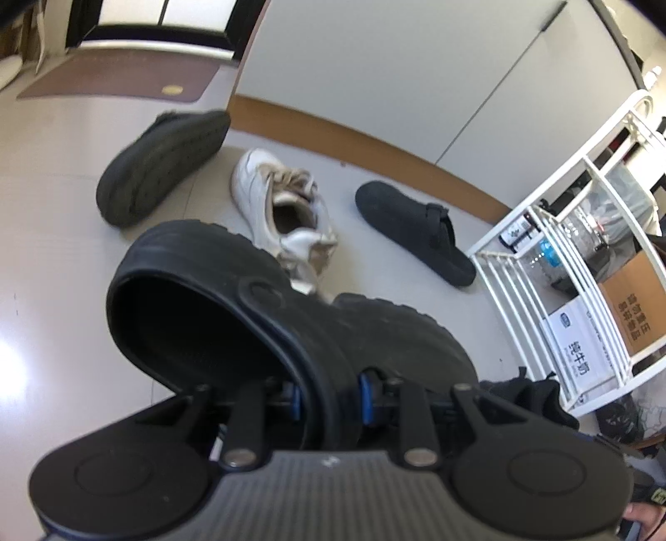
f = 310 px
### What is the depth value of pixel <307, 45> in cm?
Looks like 41.7 centimetres.

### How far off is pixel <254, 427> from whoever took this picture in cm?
About 7.2 centimetres.

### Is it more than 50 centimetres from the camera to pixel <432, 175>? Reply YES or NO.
YES.

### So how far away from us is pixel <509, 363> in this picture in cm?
Estimated at 54.6 centimetres.

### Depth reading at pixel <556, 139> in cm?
About 57.8 centimetres.

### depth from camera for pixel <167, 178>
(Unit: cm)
Its depth is about 35.8 centimetres.

